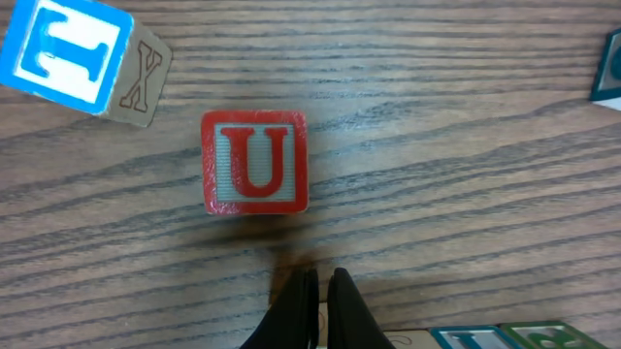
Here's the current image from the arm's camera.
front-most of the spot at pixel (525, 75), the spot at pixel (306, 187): spot at pixel (306, 187)
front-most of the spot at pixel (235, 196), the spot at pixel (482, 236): spot at pixel (235, 196)
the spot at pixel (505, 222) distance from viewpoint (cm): 12.8
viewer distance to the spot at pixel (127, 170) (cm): 11.7
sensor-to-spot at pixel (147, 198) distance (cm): 11.8
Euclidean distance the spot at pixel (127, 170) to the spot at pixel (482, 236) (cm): 14.1
